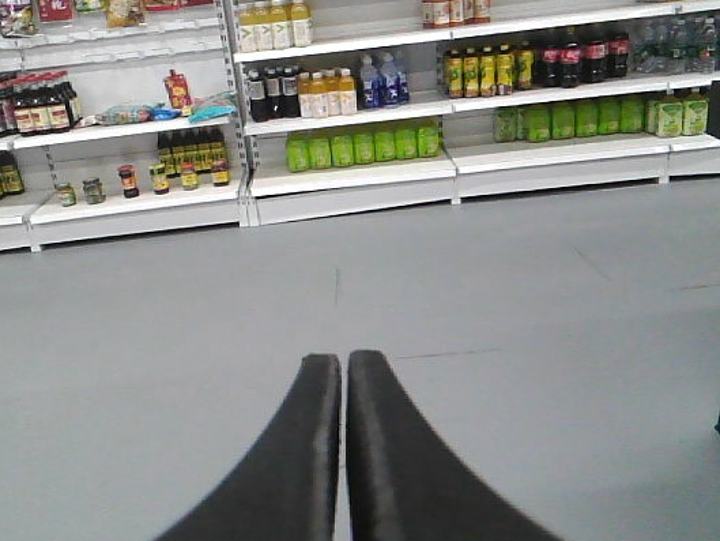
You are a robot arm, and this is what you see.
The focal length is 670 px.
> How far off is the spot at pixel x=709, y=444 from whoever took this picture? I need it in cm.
146.0 cm.
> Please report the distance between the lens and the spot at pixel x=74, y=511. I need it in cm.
143.8 cm.
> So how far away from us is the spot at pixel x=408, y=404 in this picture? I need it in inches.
3.8 in.
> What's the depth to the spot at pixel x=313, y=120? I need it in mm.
2753 mm.
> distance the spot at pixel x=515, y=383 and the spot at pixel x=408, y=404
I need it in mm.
1675 mm.
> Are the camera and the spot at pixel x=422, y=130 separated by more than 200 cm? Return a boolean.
True
